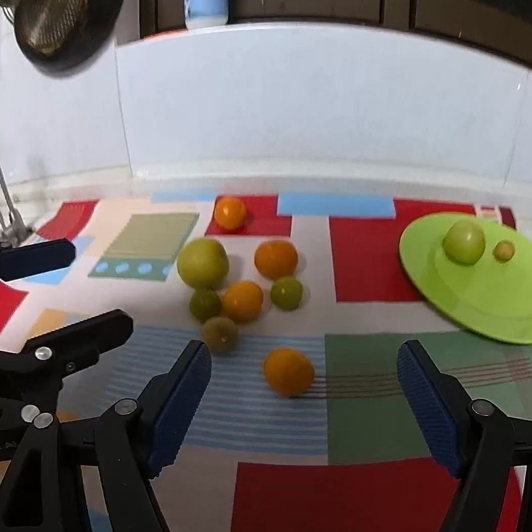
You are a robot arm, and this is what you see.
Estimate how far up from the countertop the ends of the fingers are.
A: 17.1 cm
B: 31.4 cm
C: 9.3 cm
C
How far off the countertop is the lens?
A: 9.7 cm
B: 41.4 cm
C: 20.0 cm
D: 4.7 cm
C
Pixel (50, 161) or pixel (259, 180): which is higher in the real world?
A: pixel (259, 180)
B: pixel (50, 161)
B
